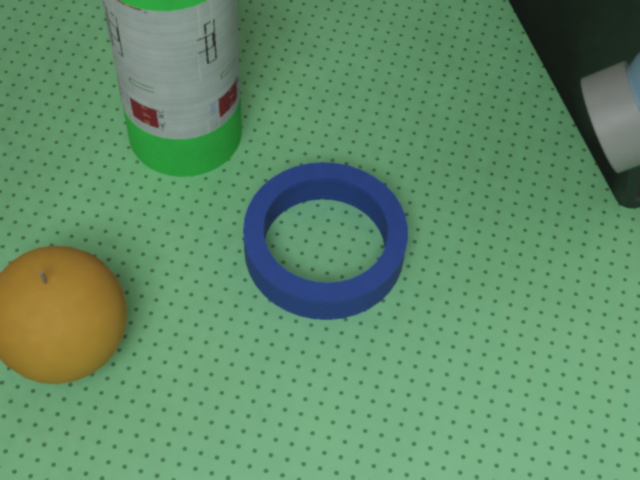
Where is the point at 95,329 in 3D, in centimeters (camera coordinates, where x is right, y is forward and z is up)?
(-12.0, 56.6, -4.8)

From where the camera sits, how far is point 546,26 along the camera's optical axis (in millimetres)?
710

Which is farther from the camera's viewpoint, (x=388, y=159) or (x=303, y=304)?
(x=388, y=159)

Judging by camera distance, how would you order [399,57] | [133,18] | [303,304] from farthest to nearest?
[399,57], [303,304], [133,18]

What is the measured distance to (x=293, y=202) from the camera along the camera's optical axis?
67.7 cm

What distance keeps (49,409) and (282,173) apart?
0.657ft

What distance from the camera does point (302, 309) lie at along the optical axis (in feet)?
2.066

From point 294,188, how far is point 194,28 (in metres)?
0.130

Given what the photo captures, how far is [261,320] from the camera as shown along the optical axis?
63.5 centimetres

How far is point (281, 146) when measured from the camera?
27.82 inches

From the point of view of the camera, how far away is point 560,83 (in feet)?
2.381

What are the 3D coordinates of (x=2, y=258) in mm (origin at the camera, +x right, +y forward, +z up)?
(-196, 652, -11)

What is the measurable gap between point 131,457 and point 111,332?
72 mm

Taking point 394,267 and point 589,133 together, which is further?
point 589,133

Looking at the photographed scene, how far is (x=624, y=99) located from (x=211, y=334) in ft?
1.239

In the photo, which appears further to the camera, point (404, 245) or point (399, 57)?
point (399, 57)

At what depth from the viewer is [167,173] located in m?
0.689

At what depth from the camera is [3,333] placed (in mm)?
561

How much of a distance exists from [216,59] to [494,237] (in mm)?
209

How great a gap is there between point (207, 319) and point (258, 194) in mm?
84

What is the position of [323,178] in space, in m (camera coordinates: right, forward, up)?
(0.002, 0.665, 0.039)

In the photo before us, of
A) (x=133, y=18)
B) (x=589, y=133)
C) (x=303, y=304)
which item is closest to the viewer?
(x=133, y=18)

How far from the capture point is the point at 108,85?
2.394 feet
